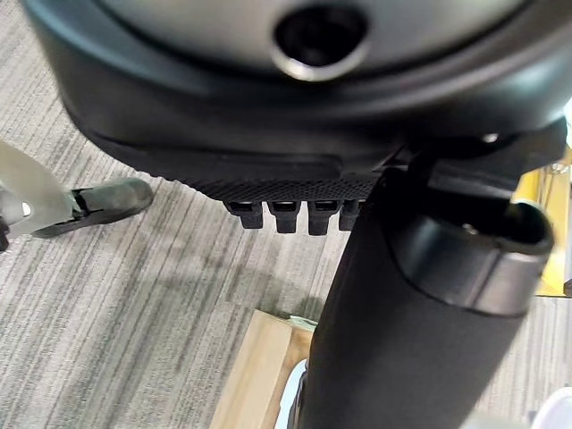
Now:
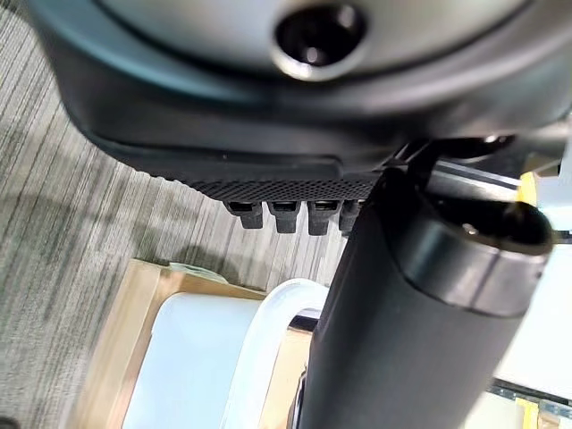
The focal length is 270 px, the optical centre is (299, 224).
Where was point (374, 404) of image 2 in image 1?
moved
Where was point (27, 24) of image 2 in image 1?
hidden
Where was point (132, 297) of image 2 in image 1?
[257, 356]
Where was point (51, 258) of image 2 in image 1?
[188, 307]
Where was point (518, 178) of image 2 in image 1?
on the gripper
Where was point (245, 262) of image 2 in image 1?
hidden
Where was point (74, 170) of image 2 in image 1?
[214, 221]
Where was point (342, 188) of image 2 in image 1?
on the gripper
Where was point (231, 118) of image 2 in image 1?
on the gripper
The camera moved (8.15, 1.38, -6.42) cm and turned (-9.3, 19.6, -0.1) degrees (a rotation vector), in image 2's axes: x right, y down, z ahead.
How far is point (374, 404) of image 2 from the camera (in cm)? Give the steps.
Match in image 1: it moved, so can't triangulate
Depth: about 7.6 cm
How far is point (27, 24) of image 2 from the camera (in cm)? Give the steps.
Match in image 1: hidden, so can't triangulate
Depth: about 42.8 cm
